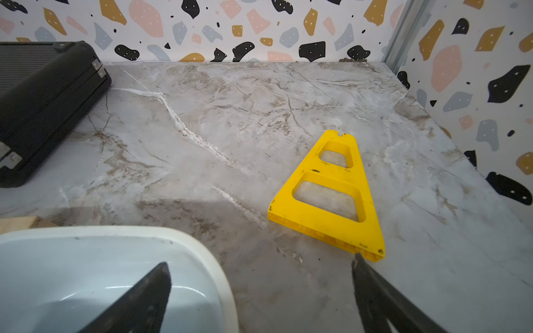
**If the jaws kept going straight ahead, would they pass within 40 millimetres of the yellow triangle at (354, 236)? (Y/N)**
N.

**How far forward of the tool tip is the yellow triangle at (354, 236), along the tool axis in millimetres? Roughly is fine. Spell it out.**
Forty-eight millimetres.

